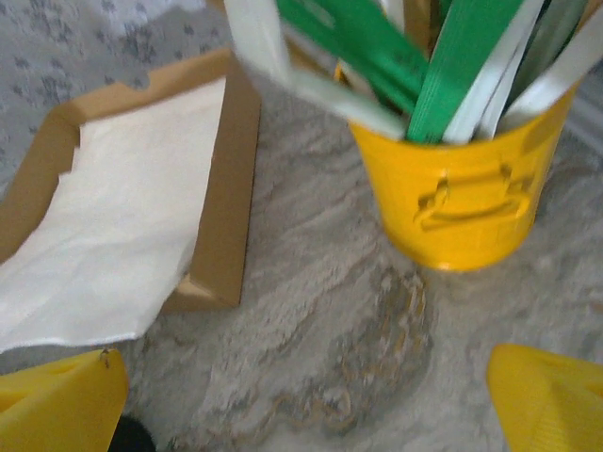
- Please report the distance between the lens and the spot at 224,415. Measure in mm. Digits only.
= 224
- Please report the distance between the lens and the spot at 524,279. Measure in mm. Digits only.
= 201
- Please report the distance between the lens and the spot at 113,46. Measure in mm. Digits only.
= 426
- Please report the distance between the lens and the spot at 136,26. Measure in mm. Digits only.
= 420
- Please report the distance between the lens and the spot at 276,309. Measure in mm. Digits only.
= 245
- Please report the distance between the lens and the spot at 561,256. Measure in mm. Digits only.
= 200
